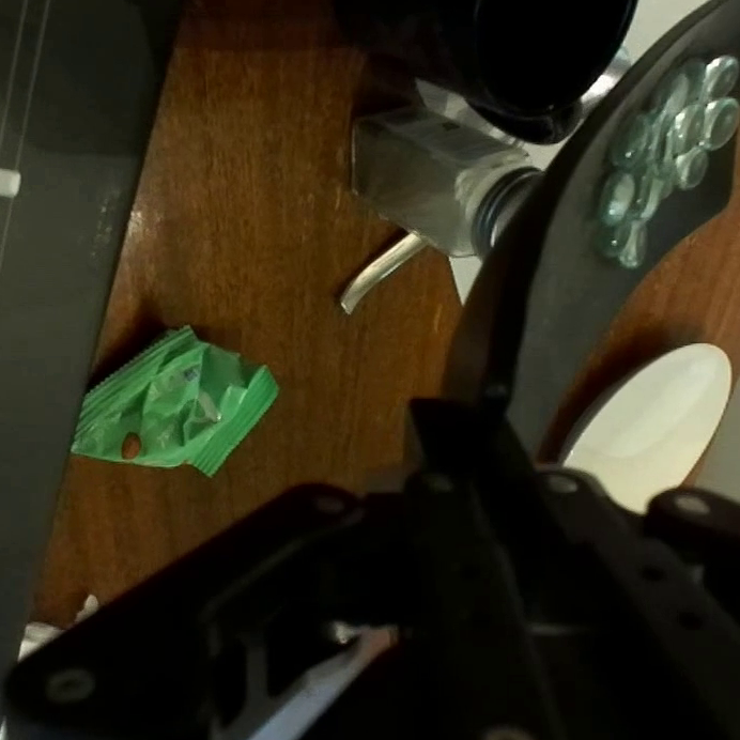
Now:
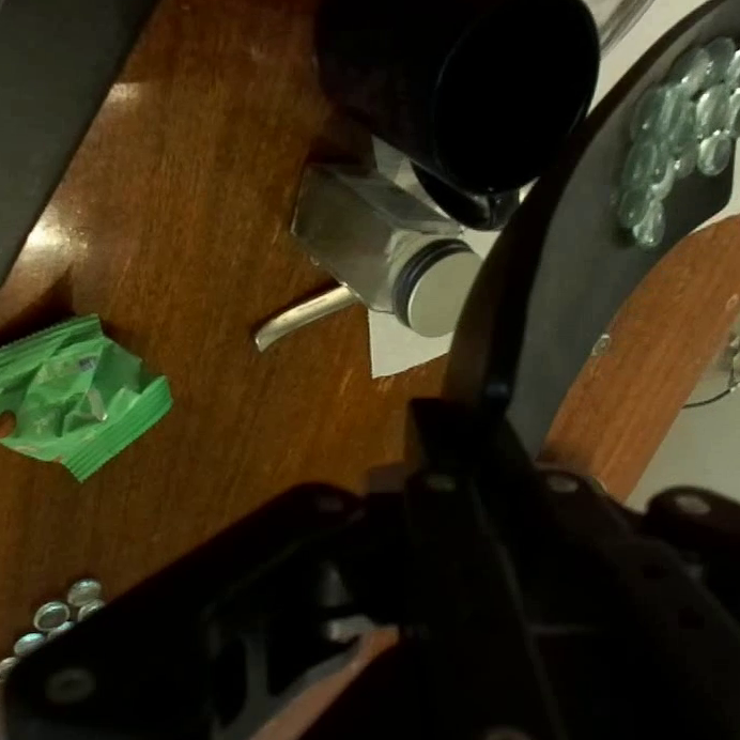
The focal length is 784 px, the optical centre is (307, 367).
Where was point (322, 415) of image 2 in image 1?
[421, 357]
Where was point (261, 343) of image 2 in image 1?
[347, 306]
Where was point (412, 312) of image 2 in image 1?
hidden
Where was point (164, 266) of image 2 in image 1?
[238, 260]
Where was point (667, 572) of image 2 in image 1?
on the gripper
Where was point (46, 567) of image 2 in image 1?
hidden
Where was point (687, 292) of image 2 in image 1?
out of view
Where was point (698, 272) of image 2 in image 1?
out of view
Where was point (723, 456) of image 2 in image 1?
out of view
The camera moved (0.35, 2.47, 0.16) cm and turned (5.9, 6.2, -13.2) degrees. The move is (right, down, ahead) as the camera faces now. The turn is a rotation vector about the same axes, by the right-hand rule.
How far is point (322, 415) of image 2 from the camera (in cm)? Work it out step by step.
In image 1: (421, 357)
Lens distortion: small
Corrected for the turn = (421, 357) rotated by (-5.9, -6.2, 13.2) degrees = (326, 454)
Shift in y = 454 − 415 = 39 px
Pixels from centre = 454 − 367 = 87 px
Depth = (focal length × move down − pixels from centre × move ahead) / shift = (784 × 2.47 − 87 × 0.16) / 39 = (1936.48 − 13.92) / 39 = 1922.56 / 39 = 49.3 cm
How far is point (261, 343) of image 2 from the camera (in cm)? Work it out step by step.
In image 1: (347, 306)
Lens distortion: small
Corrected for the turn = (347, 306) rotated by (-5.9, -6.2, 13.2) degrees = (266, 387)
Shift in y = 387 − 343 = 44 px
Pixels from centre = 387 − 367 = 20 px
Depth = (focal length × move down − pixels from centre × move ahead) / shift = (784 × 2.47 − 20 × 0.16) / 44 = (1936.48 − 3.2) / 44 = 1933.28 / 44 = 43.9 cm
